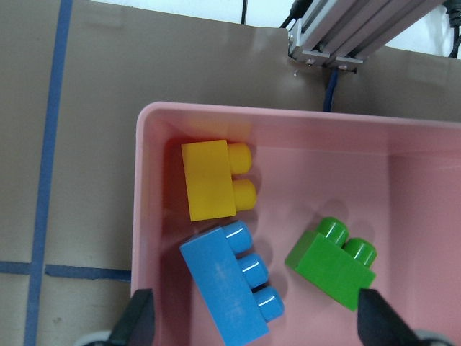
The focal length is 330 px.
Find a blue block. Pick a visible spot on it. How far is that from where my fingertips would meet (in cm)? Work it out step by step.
Where the fingertips would meet: at (258, 294), depth ≈ 16.0 cm
Blue block: at (225, 277), depth ≈ 27.3 cm
Forward = object depth − fingertip depth = 27.3 − 16.0 = 11.3 cm
Right of the fingertips ≈ -1.8 cm
Down from the fingertips ≈ 2.7 cm
Total distance = √(forward² + right² + down²) = √(11.3² + (-1.8)² + 2.7²) = 11.8 cm
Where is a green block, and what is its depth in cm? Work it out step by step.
Location: (335, 264)
Opposite edges: (318, 287), (352, 238)
Size in the image = √((352 − 318)² + (287 − 238)²) = 60 px
Actual size ≈ 5.5 cm
Depth = focal length × actual size ÷ size in the image = 330 × 5.5 ÷ 60 = 30.2 cm
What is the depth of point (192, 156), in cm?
27.6
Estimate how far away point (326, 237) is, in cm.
29.0
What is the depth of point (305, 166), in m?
0.319
